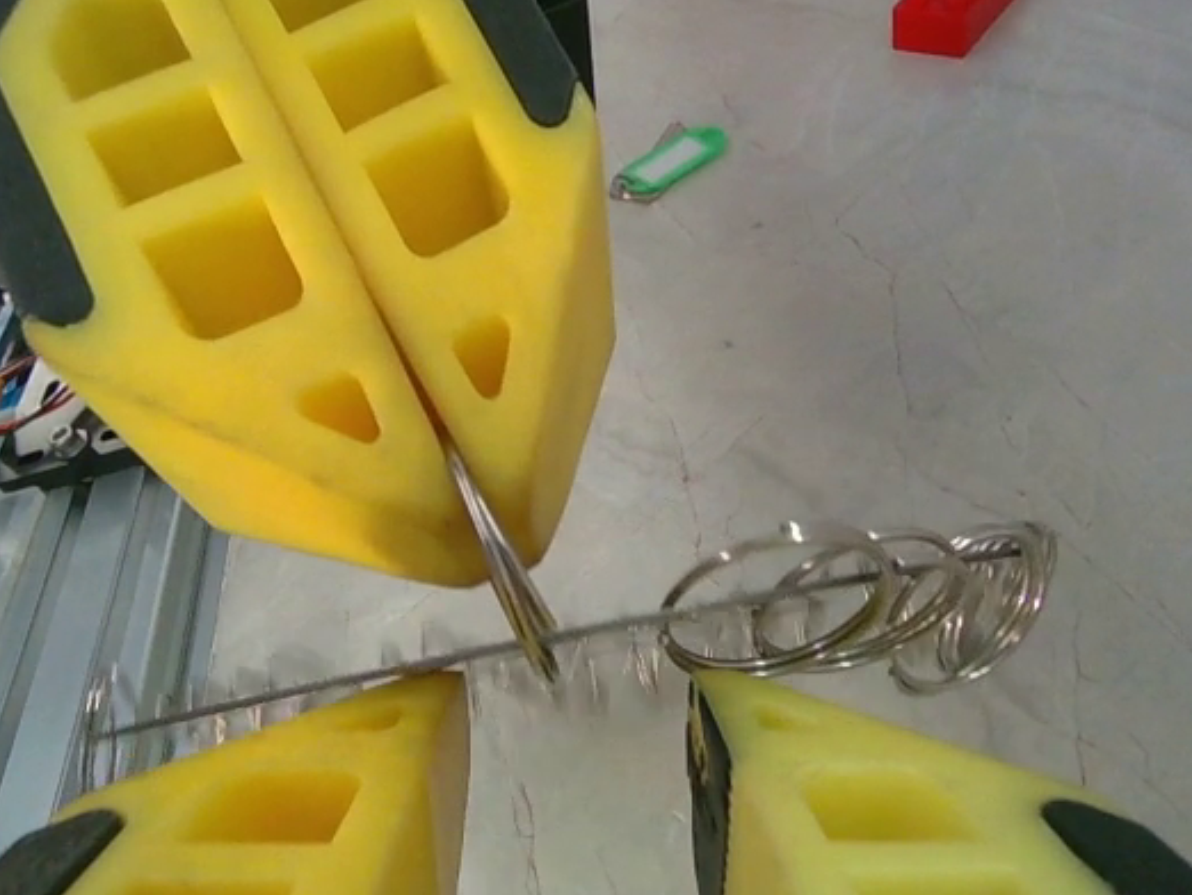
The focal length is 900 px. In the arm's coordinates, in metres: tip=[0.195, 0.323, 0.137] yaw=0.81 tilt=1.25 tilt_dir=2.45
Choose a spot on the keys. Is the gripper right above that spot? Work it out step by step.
Keys: at (871, 590)
Where the gripper would land: (577, 715)
Error right in the picture ~ 0.049 m
Error up in the picture ~ 0.077 m
Picture right, in the arm's axes = (cos(yaw), sin(yaw)) = (cos(0.81), sin(0.81)) = (0.689, 0.724)
Picture up, in the arm's axes = (-sin(yaw), cos(yaw)) = (-0.724, 0.689)
Move = error right * picture right + error up * picture up = 0.049 * (0.689, 0.724) + 0.077 * (-0.724, 0.689) = (-0.022, 0.089) m
Goal = tip + move = (0.195, 0.323) + (-0.022, 0.089) = (0.173, 0.412) m
Distance to move = sqrt((-0.022)**2 + 0.089**2) = 0.092 m
Lined up (within 0.02 m)? 0.092 >= 0.02, so no
